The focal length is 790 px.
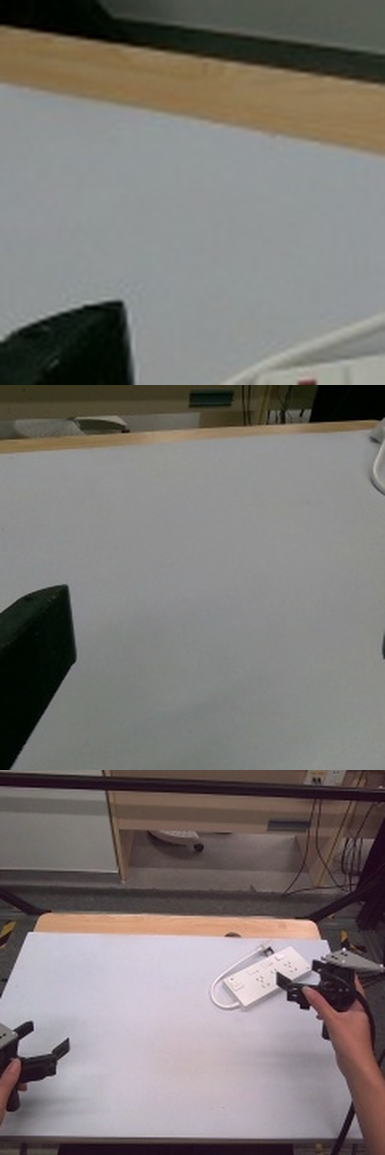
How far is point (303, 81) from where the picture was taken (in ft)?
1.757

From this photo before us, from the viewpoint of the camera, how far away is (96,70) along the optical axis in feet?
2.025

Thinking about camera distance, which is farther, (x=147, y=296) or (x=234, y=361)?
(x=147, y=296)

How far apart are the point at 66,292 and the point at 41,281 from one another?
1.8 centimetres

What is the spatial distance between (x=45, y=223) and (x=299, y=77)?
0.200 meters

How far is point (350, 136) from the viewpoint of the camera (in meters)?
0.470

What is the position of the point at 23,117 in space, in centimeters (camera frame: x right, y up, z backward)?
(-9.7, 4.4, -53.7)

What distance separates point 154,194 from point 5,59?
0.920ft

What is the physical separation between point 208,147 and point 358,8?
128.3 cm

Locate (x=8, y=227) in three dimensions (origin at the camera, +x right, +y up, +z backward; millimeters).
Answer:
(-88, -19, -440)

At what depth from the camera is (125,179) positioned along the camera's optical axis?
1.470ft

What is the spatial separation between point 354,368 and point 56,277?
175 mm

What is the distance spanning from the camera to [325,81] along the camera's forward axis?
52.9cm

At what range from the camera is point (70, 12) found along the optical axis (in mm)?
1701

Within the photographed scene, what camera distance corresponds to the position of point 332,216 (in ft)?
1.232

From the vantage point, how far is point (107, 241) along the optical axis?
0.407 m

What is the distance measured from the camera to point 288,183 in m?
0.407

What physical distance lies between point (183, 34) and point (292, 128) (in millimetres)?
1510

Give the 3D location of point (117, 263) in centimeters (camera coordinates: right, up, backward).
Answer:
(-3.3, -3.4, -39.1)
